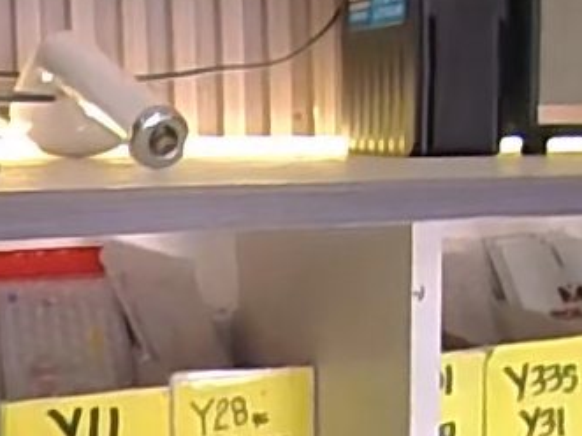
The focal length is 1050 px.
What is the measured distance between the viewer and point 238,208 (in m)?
0.418

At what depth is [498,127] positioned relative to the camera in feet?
2.223

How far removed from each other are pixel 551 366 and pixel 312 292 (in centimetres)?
17.5

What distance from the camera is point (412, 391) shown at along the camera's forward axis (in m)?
0.535

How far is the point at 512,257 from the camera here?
2.762 feet

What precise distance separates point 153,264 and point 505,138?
264 millimetres

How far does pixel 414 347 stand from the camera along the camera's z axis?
0.532m

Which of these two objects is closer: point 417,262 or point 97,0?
point 417,262

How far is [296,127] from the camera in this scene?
0.863 meters

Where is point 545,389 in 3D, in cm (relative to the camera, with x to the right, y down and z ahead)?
(17.3, 11.6, 70.8)

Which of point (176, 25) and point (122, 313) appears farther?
point (176, 25)

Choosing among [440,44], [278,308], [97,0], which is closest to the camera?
[440,44]

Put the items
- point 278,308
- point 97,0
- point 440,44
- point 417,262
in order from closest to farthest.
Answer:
1. point 417,262
2. point 440,44
3. point 278,308
4. point 97,0

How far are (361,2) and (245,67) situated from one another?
14.7 cm

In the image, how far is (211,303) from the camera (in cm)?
79.8

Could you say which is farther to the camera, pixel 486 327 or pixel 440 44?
pixel 486 327

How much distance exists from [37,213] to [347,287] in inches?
9.77

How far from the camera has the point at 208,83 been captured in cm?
83.1

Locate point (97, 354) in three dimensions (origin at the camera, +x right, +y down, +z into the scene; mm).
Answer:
(-124, 88, 686)

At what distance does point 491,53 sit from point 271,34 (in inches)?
8.87

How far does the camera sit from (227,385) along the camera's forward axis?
639 millimetres

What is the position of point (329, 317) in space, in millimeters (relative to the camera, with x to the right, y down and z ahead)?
(24, 60, 639)

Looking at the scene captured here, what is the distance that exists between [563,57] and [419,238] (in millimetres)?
229
